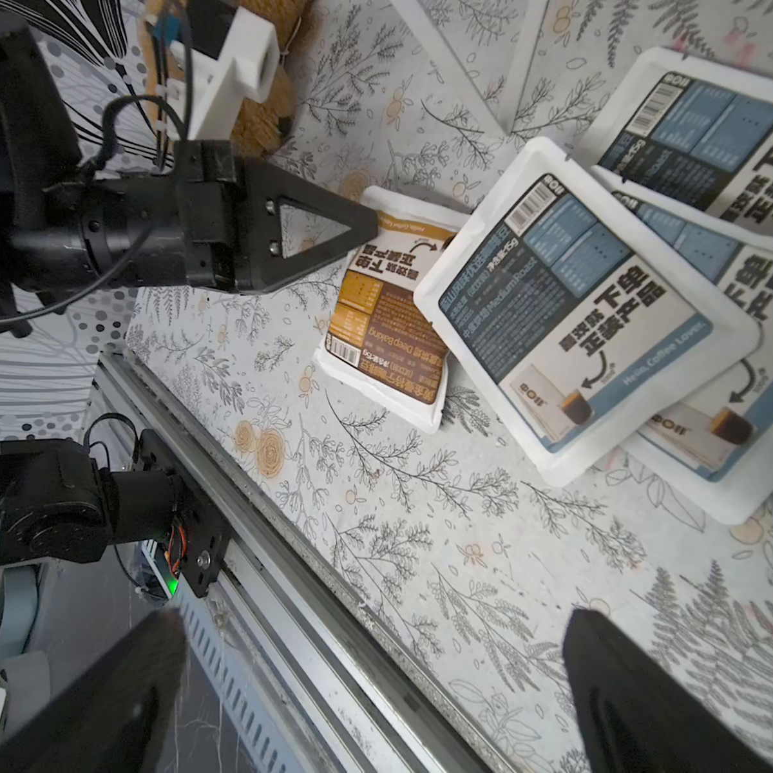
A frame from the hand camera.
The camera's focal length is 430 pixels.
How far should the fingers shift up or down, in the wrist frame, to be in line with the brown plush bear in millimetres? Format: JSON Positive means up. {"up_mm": 112}
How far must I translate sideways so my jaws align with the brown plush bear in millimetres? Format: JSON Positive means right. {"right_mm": -97}
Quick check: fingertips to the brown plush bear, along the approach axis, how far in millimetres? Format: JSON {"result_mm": 369}
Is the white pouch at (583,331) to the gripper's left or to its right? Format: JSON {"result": "right"}
